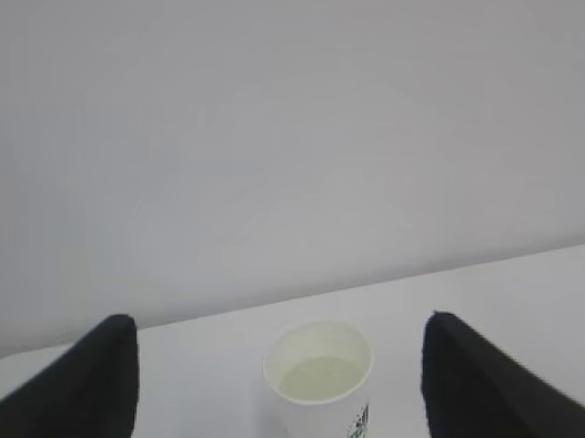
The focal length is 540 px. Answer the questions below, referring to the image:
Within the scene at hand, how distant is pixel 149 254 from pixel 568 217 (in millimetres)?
508

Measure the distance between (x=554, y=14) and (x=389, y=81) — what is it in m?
0.17

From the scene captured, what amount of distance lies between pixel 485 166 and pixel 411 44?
176 mm

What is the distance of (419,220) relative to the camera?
655mm

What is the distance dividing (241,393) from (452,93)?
37.4cm

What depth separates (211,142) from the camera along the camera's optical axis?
56.0 centimetres

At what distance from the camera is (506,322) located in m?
0.59

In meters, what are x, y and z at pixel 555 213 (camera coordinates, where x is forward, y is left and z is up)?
(0.682, -0.319, 0.007)

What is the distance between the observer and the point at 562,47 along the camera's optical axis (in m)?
0.57

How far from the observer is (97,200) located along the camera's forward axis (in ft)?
1.89

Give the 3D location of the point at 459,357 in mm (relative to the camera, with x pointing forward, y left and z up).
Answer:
(101, -30, -25)

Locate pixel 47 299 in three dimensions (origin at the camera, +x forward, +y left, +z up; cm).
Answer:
(63.4, 28.8, -9.5)

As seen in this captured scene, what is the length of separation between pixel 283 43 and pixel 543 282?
395mm

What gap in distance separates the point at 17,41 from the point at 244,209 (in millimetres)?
275

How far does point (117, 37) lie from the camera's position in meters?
0.49

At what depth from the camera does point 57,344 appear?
2.190ft

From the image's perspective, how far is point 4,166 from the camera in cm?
53.9

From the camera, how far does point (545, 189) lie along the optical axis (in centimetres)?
66.0
